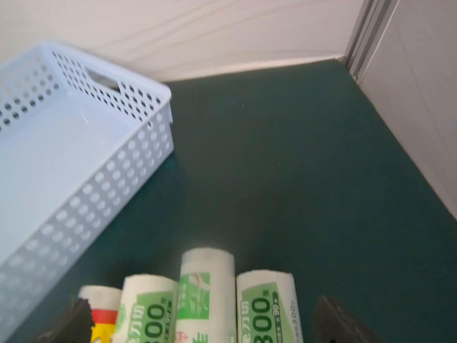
- Which horizontal and vertical shift centers the end effector on the yellow roll? No need to be exact.
- left 7 cm and down 9 cm
- Determine the left-right offset of the pale-blue basket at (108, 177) from the fingertips. No need to be exact.
- left 9 cm
- Estimate the distance from the camera to the yellow roll. No need to be exact.
- roughly 18 cm
